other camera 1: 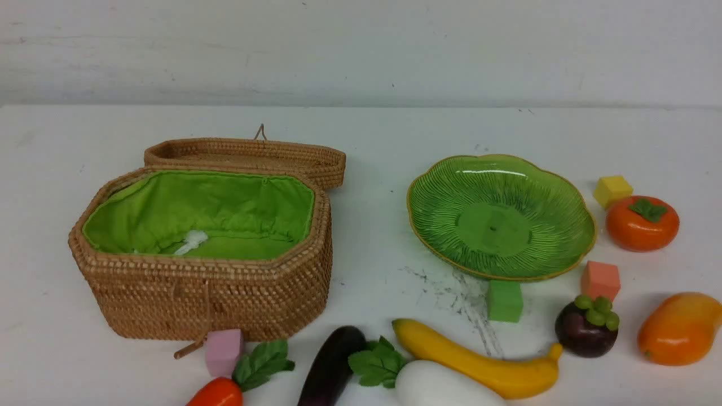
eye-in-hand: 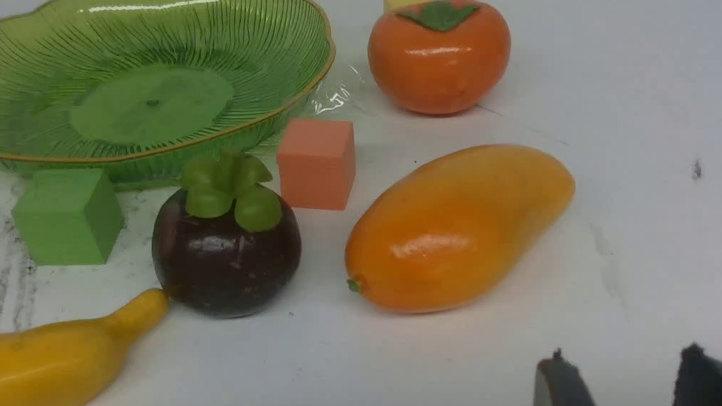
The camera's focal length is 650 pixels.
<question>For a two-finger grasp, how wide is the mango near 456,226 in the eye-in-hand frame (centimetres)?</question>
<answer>6.5 cm</answer>
